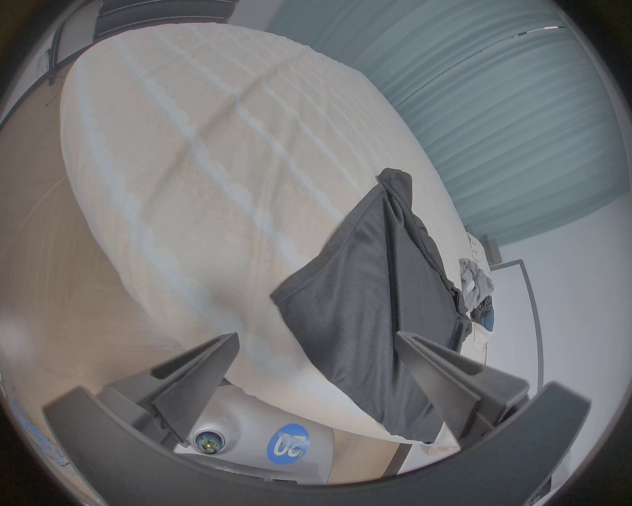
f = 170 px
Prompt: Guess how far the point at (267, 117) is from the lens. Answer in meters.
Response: I'd estimate 0.162 meters.

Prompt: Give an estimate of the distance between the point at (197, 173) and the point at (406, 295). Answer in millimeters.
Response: That's roughly 279 millimeters.

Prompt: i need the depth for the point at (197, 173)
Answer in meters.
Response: Looks like 0.108 meters.

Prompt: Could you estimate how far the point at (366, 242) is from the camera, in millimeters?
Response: Close to 194 millimeters.

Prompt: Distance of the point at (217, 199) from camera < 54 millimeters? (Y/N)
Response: N

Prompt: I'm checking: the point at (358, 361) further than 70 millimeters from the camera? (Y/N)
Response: Y

